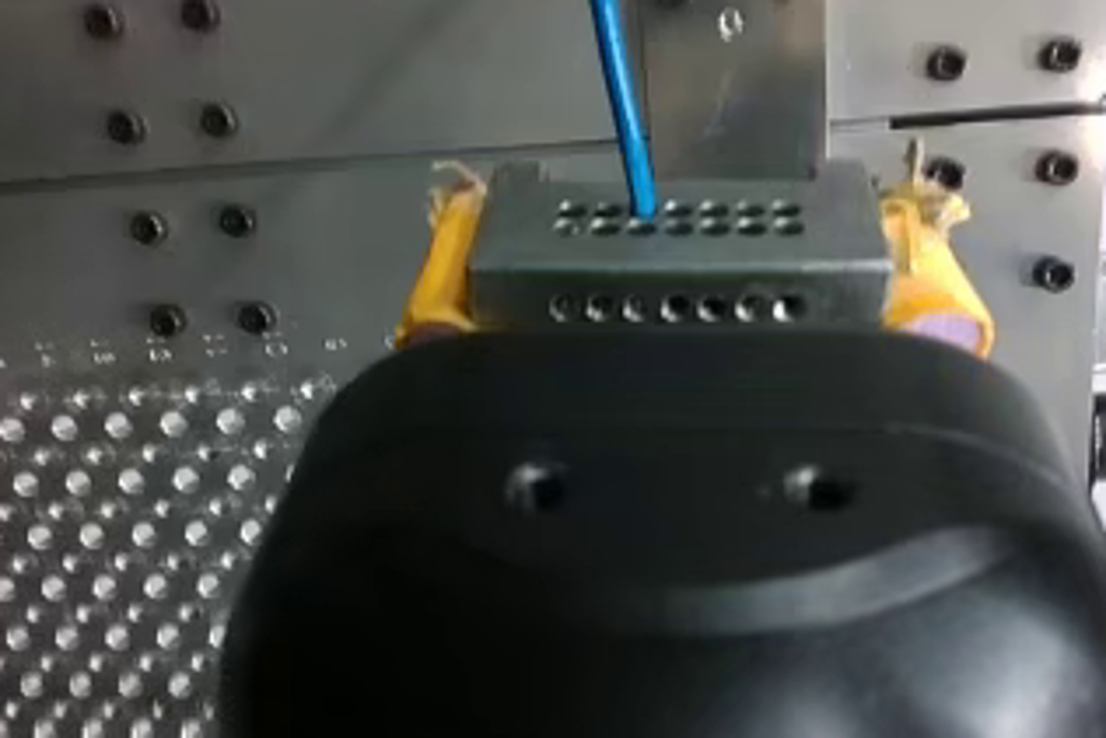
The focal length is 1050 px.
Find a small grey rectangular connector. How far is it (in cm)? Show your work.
Position in the image: (757, 253)
Endpoints: (477, 244), (887, 244)
Size in pixels = 887 - 477 = 410 px
Physical size ≈ 4.8 cm
Depth = focal length · physical size / size in pixels = 1050 · 4.8 / 410 = 12.3 cm
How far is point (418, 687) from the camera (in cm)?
7.1
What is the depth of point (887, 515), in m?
0.07
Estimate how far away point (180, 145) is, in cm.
32.4
